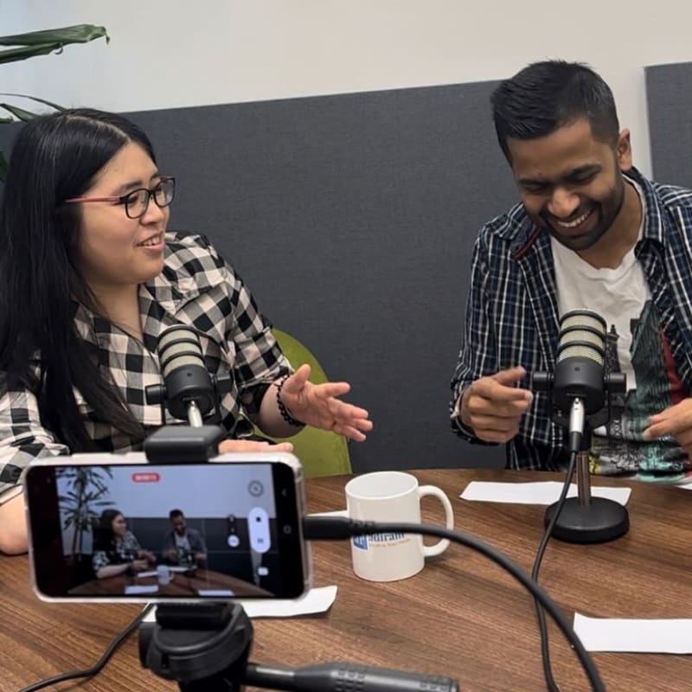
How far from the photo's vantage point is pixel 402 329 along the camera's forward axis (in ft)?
6.99

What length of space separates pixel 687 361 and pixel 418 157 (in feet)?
2.97

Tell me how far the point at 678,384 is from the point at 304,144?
111cm

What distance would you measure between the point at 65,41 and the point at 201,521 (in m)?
1.58

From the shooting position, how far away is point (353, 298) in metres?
2.14

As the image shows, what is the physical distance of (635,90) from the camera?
1943 millimetres

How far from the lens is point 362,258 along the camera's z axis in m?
2.12

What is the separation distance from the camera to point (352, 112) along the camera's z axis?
2.05m

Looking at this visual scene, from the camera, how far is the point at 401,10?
2.04m

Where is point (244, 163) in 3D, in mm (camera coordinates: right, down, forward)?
(-257, -462, 2133)

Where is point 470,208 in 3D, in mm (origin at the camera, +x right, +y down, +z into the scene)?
(300, -333, 2041)

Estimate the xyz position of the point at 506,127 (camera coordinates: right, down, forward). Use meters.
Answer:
(0.26, -0.35, 1.36)

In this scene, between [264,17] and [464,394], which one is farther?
[264,17]

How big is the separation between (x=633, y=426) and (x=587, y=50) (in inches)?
39.5

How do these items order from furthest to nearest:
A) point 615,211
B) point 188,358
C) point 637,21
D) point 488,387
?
point 637,21, point 615,211, point 488,387, point 188,358

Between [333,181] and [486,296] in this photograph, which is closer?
[486,296]

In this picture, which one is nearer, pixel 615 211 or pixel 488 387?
pixel 488 387

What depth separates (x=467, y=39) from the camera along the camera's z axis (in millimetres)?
2016

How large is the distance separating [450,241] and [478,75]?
1.31ft

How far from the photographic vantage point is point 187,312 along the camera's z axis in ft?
4.77

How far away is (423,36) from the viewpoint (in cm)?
204

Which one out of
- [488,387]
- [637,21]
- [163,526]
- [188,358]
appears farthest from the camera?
[637,21]

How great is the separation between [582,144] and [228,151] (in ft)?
3.53
